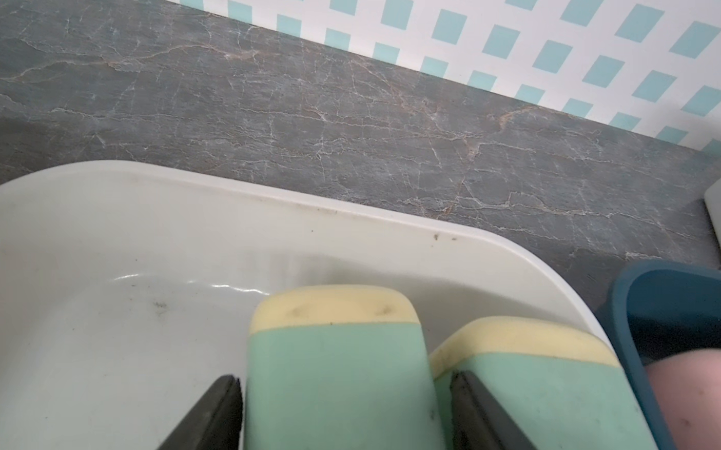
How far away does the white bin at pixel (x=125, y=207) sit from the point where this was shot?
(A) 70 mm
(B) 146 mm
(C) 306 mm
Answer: B
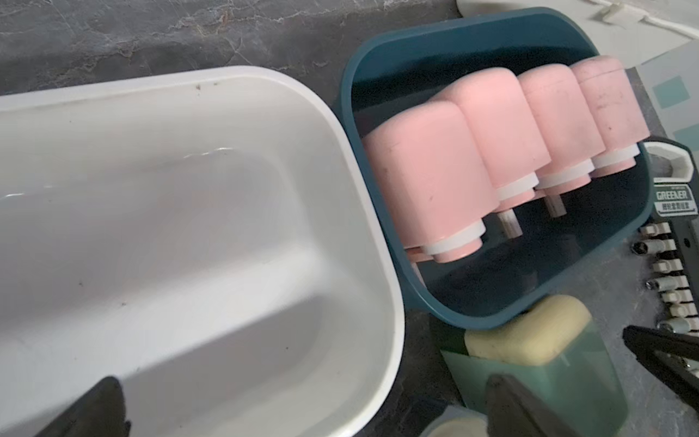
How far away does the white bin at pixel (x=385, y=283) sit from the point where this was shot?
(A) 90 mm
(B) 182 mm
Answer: B
